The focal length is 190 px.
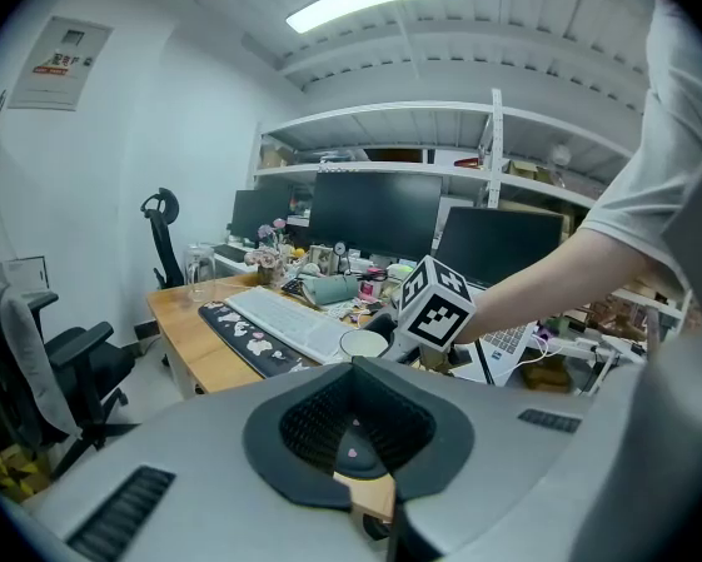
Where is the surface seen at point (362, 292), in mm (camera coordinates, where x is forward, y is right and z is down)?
(776, 46, 47)

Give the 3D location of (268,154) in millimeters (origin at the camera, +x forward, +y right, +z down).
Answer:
(1423, -755, -1140)

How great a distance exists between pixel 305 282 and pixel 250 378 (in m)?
0.362

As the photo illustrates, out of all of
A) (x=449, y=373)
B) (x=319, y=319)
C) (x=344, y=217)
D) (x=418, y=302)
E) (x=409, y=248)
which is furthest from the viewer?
(x=344, y=217)

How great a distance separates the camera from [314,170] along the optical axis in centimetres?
123.8

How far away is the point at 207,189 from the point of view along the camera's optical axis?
123.1 cm

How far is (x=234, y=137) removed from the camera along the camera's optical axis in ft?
4.158

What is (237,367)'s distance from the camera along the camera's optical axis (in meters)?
0.310

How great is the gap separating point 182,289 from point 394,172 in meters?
1.203

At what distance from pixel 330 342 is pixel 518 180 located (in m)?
1.158

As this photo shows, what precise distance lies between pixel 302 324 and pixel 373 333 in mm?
212

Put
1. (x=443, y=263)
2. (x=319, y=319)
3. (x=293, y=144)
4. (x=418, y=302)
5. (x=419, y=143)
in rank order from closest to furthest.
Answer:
(x=418, y=302) → (x=319, y=319) → (x=443, y=263) → (x=419, y=143) → (x=293, y=144)

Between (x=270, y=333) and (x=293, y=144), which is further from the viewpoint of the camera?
(x=293, y=144)

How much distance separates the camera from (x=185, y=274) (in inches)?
18.25

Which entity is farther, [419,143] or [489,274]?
[419,143]

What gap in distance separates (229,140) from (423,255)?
184.8 centimetres

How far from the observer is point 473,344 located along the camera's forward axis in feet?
1.240

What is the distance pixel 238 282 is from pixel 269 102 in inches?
80.52

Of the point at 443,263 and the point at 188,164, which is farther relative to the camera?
the point at 188,164

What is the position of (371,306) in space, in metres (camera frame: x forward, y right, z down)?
(0.656, 0.070, 0.088)

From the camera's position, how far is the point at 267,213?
1135mm

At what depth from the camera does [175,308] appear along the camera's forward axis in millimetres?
427

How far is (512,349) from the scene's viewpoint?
0.318 m
